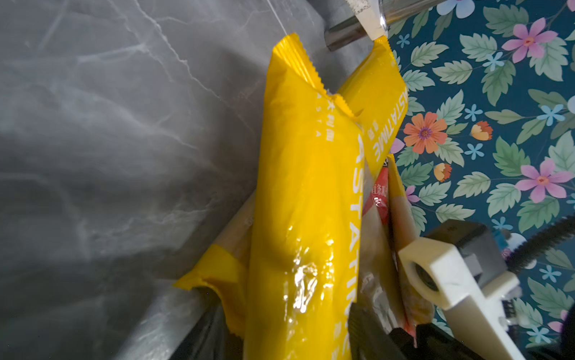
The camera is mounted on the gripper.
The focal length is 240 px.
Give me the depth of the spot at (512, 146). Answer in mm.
473 millimeters, roughly.
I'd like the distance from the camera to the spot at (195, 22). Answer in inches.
It's about 5 inches away.
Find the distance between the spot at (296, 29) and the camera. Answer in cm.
Looks like 23 centimeters.
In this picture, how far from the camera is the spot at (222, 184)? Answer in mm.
Depth: 139 millimeters.
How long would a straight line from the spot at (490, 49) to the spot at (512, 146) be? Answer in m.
~0.18 meters
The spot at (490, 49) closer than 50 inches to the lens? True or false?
true
